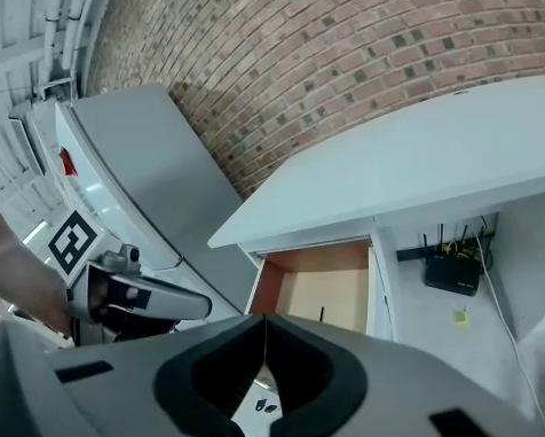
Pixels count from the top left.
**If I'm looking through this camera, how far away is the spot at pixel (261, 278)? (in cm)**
47.1 cm from the camera.

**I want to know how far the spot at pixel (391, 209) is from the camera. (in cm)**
Roughly 17.8 cm from the viewpoint.

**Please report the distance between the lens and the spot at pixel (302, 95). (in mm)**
Roughly 644 mm from the viewpoint.

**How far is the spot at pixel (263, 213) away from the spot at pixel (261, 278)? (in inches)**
The distance is about 7.9 in.

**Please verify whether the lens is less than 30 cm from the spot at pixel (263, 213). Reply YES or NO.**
NO

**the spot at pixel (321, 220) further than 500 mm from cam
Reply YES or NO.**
NO

